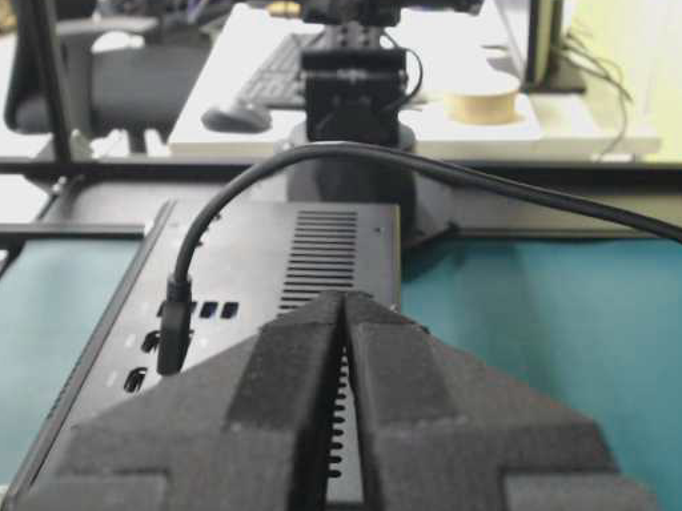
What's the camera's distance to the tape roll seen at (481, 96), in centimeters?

103.2 cm

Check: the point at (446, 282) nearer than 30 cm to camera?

no

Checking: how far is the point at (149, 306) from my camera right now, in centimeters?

32.9 cm

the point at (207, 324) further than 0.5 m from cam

no

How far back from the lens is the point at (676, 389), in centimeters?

60.8 cm

